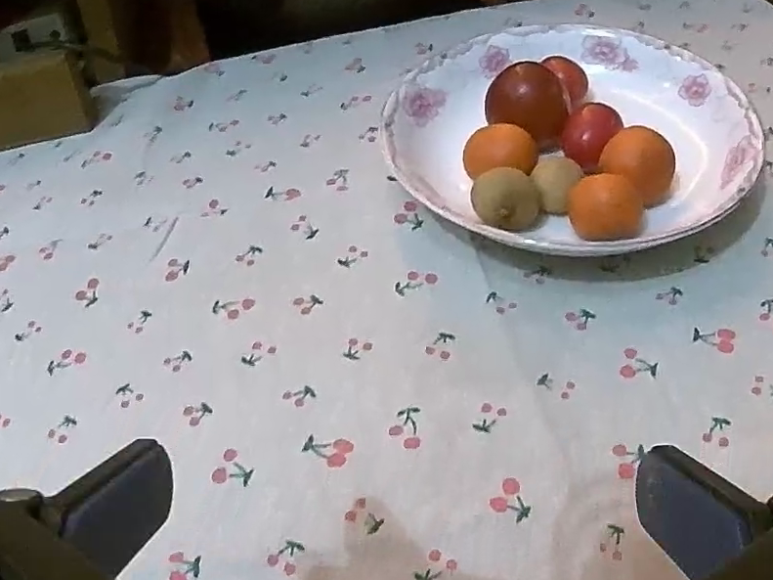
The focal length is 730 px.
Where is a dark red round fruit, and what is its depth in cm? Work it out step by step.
Pixel: (524, 94)
Edges: (491, 81), (566, 117)
Span in the image = √((566 - 491)² + (117 - 81)²) = 83 px
True span ≈ 4.0 cm
Distance = focal length · true span / span in the image = 730 · 4.0 / 83 = 35.2 cm
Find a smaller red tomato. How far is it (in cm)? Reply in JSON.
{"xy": [589, 129], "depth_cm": 32.4}
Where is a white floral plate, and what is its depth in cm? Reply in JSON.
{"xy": [660, 85], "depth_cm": 36.7}
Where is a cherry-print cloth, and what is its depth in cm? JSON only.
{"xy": [405, 421], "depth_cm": 26.3}
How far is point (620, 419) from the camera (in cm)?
25.3
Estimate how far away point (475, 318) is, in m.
0.294
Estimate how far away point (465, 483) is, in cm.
24.2
